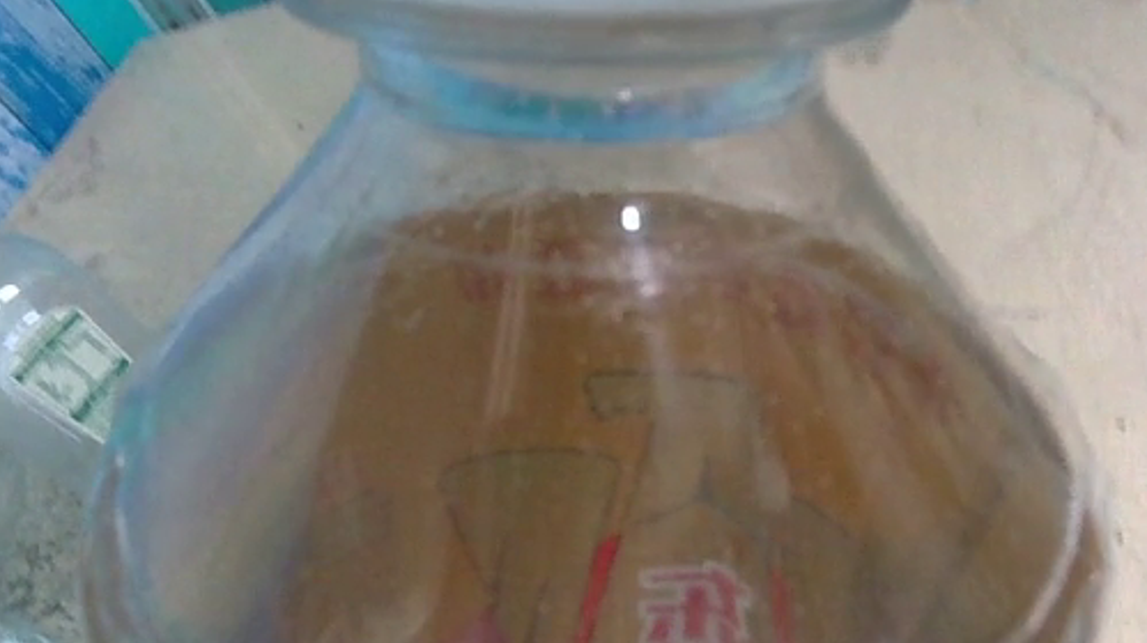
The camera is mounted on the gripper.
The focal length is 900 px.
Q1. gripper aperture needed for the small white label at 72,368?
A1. 3.6 cm

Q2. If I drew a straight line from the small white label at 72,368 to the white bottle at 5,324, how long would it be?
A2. 2.6 cm

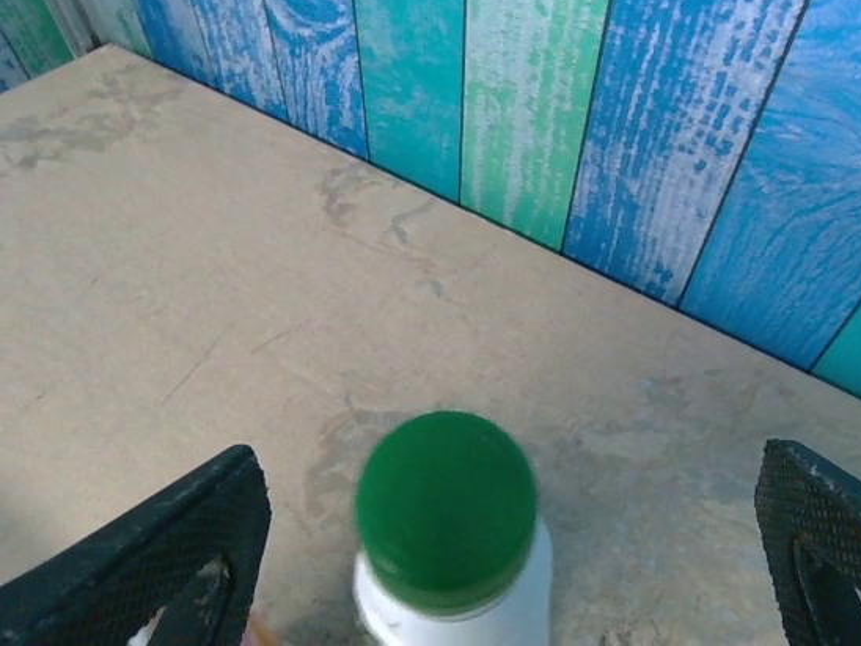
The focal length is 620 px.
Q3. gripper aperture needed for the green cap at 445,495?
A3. 3.8 cm

